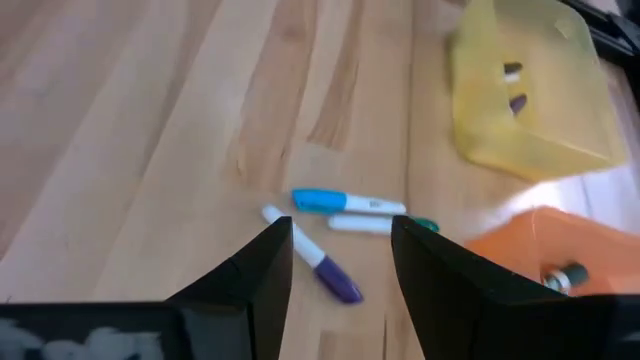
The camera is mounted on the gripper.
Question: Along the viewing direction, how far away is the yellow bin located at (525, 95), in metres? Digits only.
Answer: 0.346

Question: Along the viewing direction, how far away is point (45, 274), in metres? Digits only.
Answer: 0.169

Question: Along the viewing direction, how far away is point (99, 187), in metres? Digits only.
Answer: 0.192

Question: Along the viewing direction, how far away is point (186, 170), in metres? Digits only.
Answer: 0.213

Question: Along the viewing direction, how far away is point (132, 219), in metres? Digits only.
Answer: 0.191

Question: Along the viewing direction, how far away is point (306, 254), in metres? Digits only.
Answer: 0.209

